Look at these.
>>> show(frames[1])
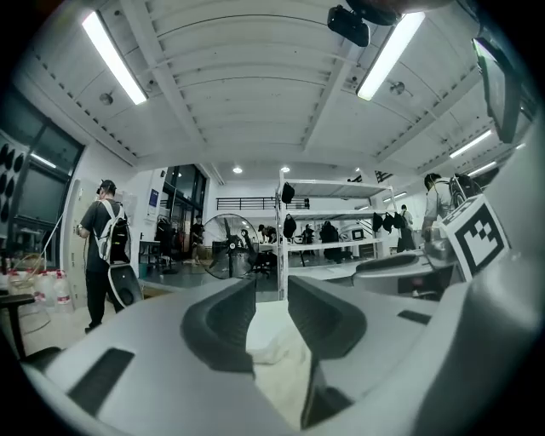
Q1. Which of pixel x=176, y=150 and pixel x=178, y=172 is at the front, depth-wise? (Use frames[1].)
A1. Pixel x=176, y=150

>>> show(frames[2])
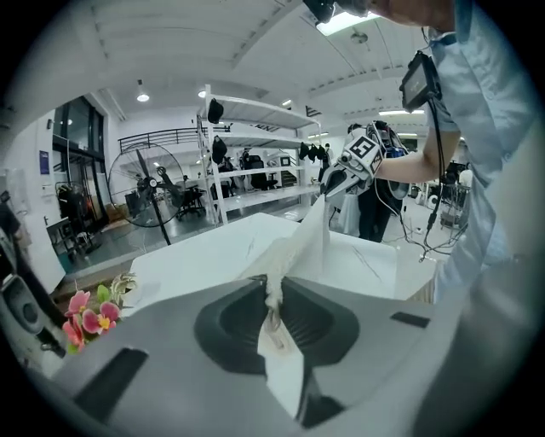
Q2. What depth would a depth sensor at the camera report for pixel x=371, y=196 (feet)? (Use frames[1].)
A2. 7.3 feet

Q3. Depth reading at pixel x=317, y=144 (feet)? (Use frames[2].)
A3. 6.9 feet

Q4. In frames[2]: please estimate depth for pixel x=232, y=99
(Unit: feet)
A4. 3.6 feet

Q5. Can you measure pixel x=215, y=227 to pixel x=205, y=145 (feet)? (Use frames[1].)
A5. 5.7 feet

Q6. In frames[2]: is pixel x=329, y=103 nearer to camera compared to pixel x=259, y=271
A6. Nope

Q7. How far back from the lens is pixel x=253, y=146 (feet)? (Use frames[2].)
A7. 6.5 feet

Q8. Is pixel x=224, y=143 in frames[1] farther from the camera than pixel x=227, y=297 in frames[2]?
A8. Yep

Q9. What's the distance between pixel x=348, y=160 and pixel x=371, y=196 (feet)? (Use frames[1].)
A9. 3.0 feet

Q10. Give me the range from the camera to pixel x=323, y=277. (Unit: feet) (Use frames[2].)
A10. 0.9 feet

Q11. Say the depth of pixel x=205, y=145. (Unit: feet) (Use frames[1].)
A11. 7.0 feet

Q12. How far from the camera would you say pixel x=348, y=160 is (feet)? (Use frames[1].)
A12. 7.9 feet

